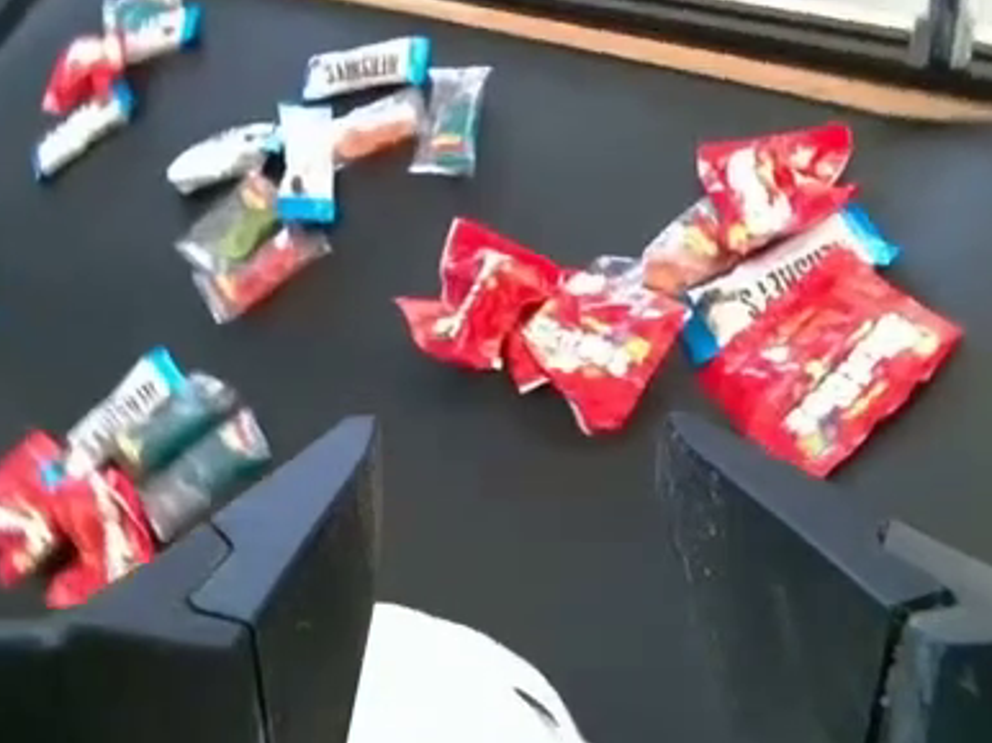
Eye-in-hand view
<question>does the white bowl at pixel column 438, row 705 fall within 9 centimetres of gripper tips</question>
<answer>No.</answer>
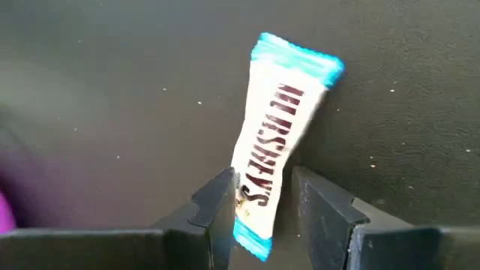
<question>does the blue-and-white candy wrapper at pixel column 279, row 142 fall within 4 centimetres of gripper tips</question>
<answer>Yes.</answer>
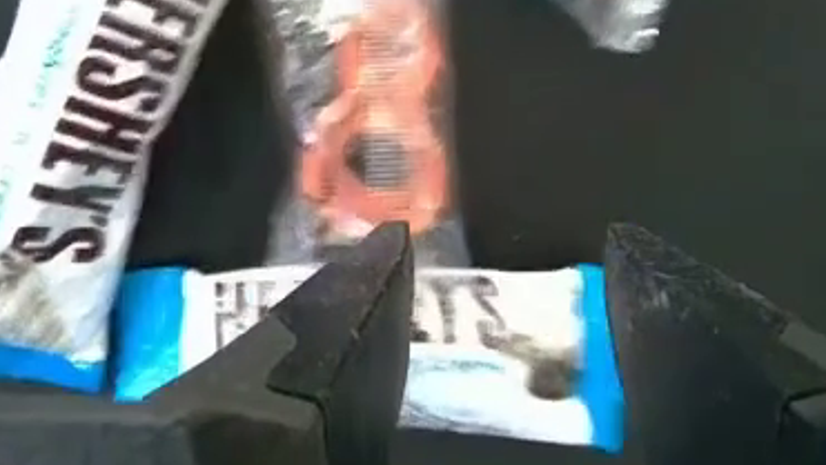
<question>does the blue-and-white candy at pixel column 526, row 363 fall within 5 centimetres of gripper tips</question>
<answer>Yes.</answer>
